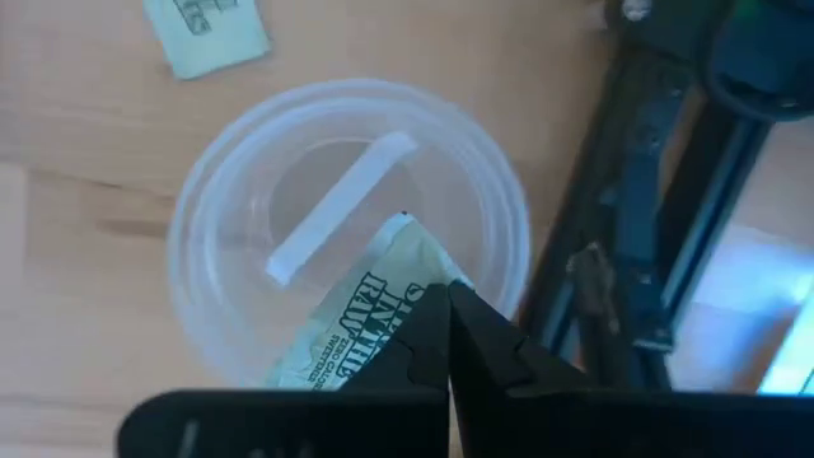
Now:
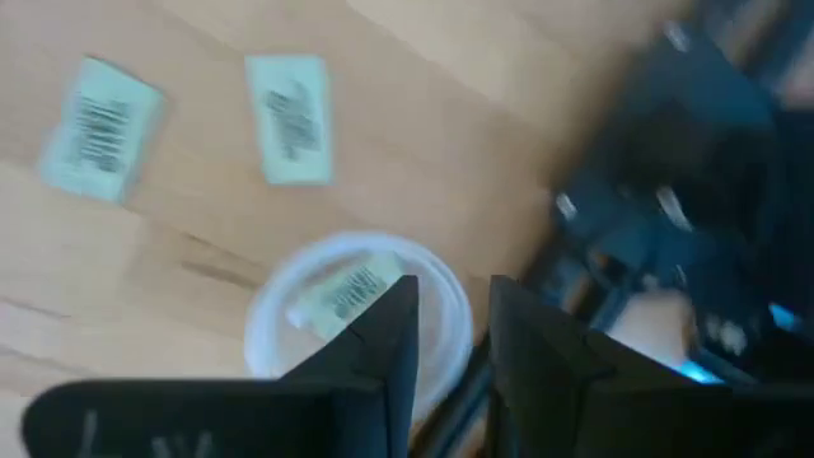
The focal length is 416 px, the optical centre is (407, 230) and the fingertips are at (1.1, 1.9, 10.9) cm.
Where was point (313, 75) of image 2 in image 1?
out of view
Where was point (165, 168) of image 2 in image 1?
[22, 84]
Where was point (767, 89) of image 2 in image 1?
out of view
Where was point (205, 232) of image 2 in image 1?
[106, 170]
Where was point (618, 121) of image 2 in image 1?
out of view
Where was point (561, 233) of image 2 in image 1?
[633, 50]
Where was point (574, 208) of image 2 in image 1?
[645, 7]
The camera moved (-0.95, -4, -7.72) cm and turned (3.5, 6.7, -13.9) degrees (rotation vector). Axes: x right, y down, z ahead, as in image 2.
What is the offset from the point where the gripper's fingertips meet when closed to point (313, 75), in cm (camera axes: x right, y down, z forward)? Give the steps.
In image 1: out of view, so can't triangulate
Depth: about 20.5 cm
Right of the camera = (x - centre x) * depth / focal length = (313 - 407) * 20.5 / 416 = -4.6 cm
Down from the camera = (y - centre y) * depth / focal length = (75 - 230) * 20.5 / 416 = -7.6 cm
From the fingertips = (right, down, depth) - fingertips = (-4.6, -7.6, 20.5) - (1.1, 1.9, 10.9) = (-5.7, -9.5, 9.6) cm
Between the fingers? no
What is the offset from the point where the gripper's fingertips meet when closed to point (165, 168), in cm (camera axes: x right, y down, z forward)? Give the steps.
In image 1: (22, 84)
Lens distortion: small
With the camera's turn undone = (22, 84) rotated by (-3.5, -6.7, 13.9) degrees = (-16, -5)
Parallax in x = -16 - 165 = -181 px
Pixels from centre = -16 - 407 = -423 px
Depth = (focal length * move right - pixels from centre * move ahead) / parallax = (416 * (-0.95) - (-423) * (-7.72)) / (-181) = (-395.2 - 3265.56) / (-181) = -3660.76 / (-181) = 20.2 cm
Right of the camera = (x - centre x) * depth / focal length = (165 - 407) * 20.2 / 416 = -11.8 cm
Down from the camera = (y - centre y) * depth / focal length = (168 - 230) * 20.2 / 416 = -3.0 cm
From the fingertips = (right, down, depth) - fingertips = (-11.8, -3.0, 20.2) - (1.1, 1.9, 10.9) = (-12.9, -4.9, 9.3) cm
Between the fingers? no
